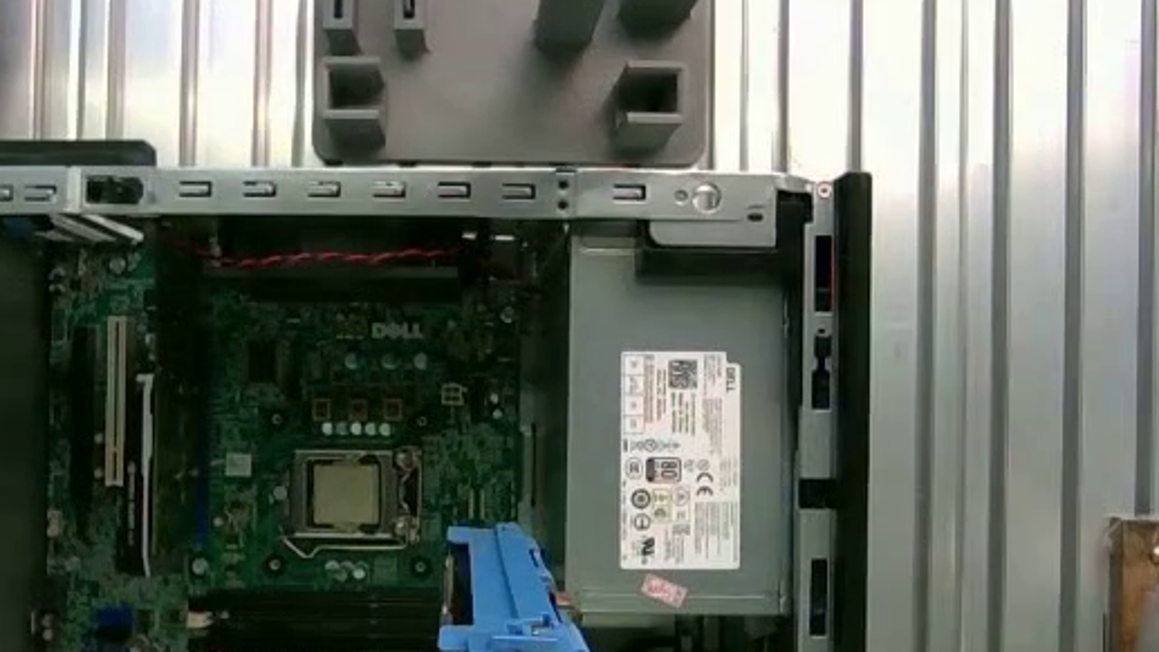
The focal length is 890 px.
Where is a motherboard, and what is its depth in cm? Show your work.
Location: (274, 435)
Endpoints: (50, 471), (518, 486)
Size in the image = √((518 - 50)² + (486 - 471)²) = 468 px
True size ≈ 24.2 cm
Depth = focal length × true size / size in the image = 890 × 24.2 / 468 = 46.0 cm
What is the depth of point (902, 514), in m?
0.471
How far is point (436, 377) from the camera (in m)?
0.457
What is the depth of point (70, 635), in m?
0.454
